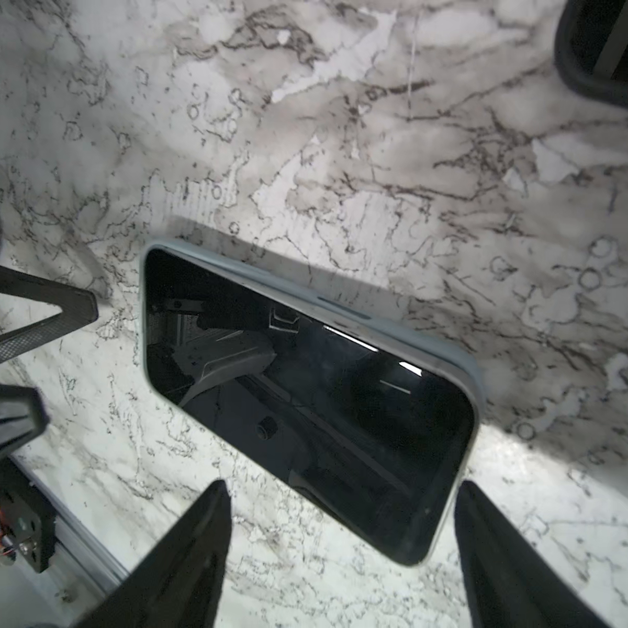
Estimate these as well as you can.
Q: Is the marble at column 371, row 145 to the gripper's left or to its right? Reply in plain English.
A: The marble at column 371, row 145 lies to the gripper's right.
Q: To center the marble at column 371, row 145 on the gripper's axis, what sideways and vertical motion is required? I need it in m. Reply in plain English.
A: To line the gripper up with the marble at column 371, row 145 in its own frame, it should move 0.01 metres right and 0.08 metres up.
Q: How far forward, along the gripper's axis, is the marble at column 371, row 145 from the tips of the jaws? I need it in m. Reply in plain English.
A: Along the tool axis, the marble at column 371, row 145 sits beyond the tool tip by 0.06 metres.
